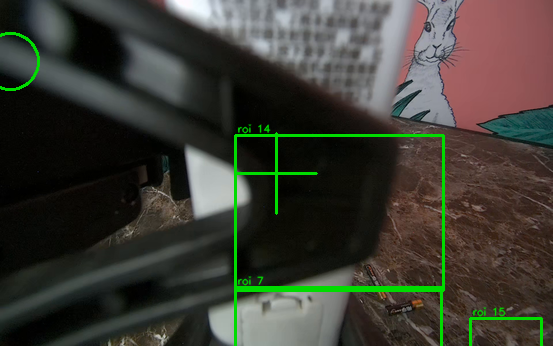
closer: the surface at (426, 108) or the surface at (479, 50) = The surface at (479, 50)
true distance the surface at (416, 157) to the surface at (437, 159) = 0.033 meters
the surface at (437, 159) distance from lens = 0.370 meters
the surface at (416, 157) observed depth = 0.385 meters
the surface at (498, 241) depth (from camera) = 0.264 meters
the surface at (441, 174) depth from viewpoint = 0.348 meters
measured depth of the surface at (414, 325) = 0.233 meters
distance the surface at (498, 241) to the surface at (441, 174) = 0.121 meters
